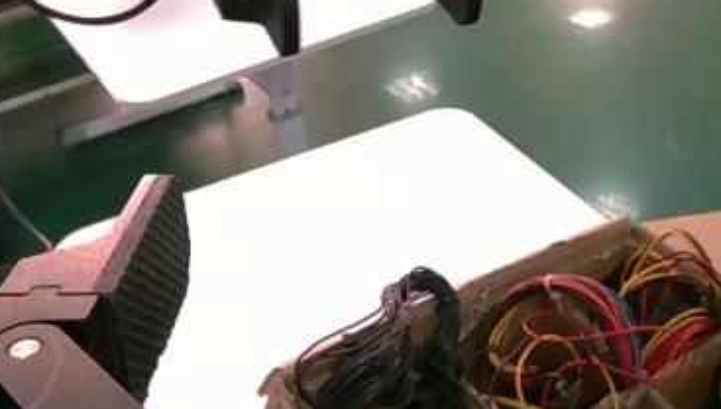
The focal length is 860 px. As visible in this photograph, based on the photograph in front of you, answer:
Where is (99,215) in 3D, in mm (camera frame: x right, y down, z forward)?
(-633, 24, 2123)

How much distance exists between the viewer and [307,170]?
1.112 metres

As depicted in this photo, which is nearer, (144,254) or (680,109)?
(144,254)

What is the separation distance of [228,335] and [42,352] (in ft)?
2.549

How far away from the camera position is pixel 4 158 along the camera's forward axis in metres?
2.354

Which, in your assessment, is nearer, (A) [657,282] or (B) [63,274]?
(B) [63,274]

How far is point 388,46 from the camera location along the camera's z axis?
2.689 m

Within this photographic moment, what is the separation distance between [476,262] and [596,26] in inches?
77.94

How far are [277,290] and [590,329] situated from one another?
48.6cm

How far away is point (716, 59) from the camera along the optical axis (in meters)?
2.475

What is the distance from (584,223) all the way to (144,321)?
0.895 meters

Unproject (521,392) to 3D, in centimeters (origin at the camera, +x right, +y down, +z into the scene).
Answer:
(9.2, 10.6, 49.1)

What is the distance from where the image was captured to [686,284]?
49.3cm

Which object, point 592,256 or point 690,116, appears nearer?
point 592,256

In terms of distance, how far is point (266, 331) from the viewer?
0.859 meters

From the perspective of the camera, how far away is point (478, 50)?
8.616 feet

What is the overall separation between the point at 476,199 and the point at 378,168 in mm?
144

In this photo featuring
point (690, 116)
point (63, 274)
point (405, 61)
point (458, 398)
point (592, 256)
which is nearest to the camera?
point (63, 274)

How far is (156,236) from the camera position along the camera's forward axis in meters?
0.132

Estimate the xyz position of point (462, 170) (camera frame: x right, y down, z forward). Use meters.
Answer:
(0.130, -0.044, 1.074)

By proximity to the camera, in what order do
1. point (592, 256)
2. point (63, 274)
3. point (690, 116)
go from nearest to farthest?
1. point (63, 274)
2. point (592, 256)
3. point (690, 116)

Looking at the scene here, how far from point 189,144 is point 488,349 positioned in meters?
1.946

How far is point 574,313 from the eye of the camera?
1.605 feet
